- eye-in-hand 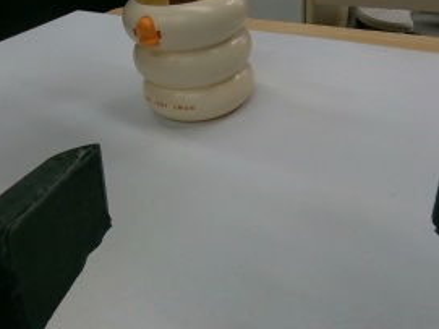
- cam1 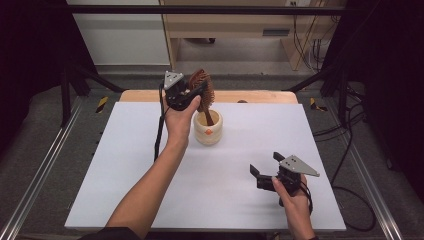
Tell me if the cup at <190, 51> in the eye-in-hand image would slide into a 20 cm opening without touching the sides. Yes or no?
yes
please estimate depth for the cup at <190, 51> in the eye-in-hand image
26.8 cm
